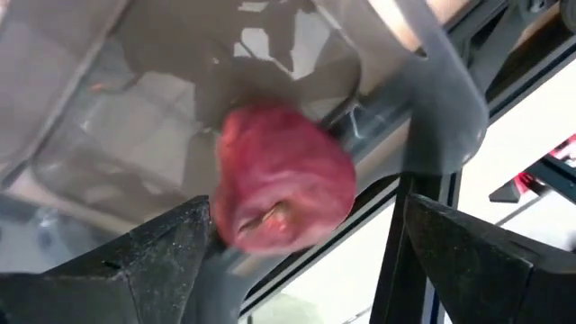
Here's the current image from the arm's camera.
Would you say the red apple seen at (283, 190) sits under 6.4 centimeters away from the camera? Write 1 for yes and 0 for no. 0
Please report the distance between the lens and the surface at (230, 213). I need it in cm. 11.4 centimeters
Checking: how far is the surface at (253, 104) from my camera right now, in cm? 16.6 centimeters
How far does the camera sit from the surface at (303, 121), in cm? 12.9 centimeters
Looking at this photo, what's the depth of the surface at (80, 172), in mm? 168 millimeters
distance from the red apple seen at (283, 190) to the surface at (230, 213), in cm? 2.3 centimeters
